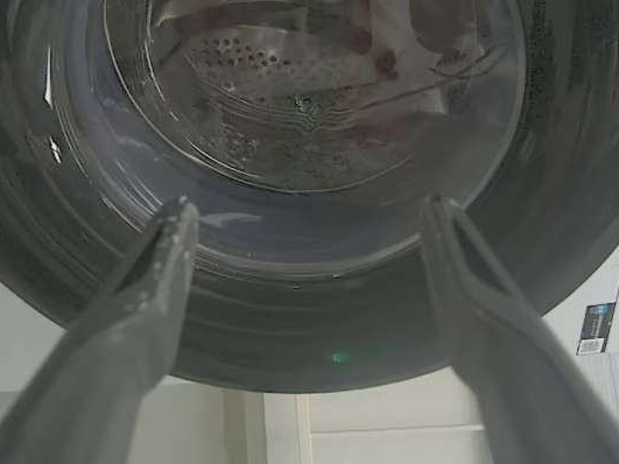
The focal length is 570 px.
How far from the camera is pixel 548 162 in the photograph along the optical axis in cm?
37.7

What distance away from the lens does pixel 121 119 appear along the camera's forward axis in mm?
432

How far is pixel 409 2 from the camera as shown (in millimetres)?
373

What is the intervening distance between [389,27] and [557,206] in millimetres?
171

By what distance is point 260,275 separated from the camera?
470mm

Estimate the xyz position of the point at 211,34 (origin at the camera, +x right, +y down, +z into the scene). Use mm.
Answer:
(-73, -148, 416)

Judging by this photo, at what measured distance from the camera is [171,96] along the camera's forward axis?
44.4 centimetres

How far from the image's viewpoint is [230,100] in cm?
44.7

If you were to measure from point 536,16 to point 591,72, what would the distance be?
0.048m

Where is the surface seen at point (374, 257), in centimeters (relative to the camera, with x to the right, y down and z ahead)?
(5.3, 2.0, 46.2)

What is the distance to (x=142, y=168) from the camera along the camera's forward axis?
0.449 meters

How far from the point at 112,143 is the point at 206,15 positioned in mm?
120

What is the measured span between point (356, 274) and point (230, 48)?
203 mm

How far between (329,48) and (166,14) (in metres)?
0.124

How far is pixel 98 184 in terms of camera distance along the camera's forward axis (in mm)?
431

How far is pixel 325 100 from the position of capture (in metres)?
0.439

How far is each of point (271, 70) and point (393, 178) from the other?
0.129 m

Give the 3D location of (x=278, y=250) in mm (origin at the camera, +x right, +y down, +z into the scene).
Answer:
(-26, 14, 478)

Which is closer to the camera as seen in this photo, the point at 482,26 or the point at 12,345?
the point at 482,26
